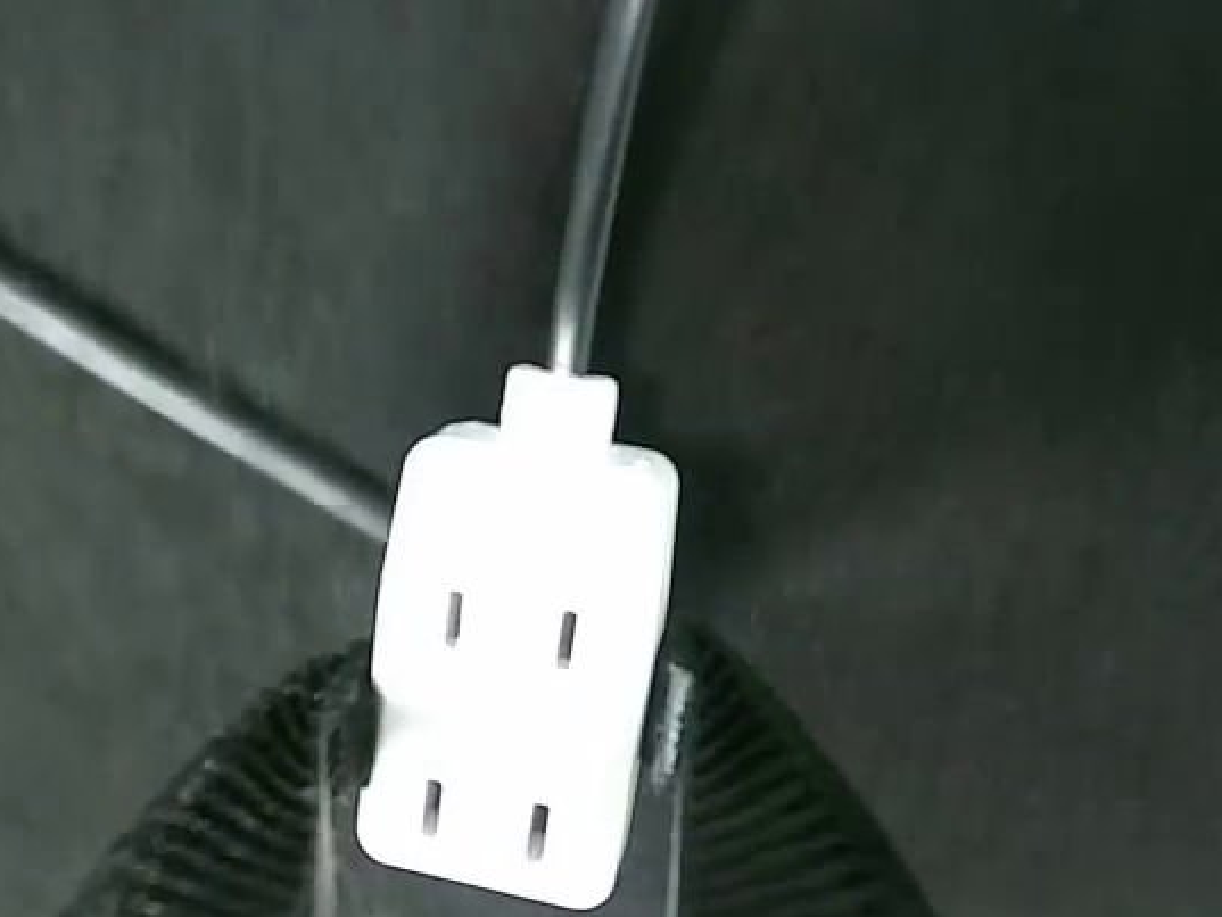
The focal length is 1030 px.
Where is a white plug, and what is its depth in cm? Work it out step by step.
Location: (531, 547)
Edge pixels: (474, 884), (560, 375)
Apparent span = sqrt((560 - 474)^2 + (884 - 375)^2) = 516 px
True span: about 6.0 cm
Depth = focal length * true span / apparent span = 1030 * 6.0 / 516 = 12.0 cm
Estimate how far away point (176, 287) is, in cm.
11.6
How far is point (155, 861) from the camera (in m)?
0.09
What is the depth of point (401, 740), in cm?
11.9
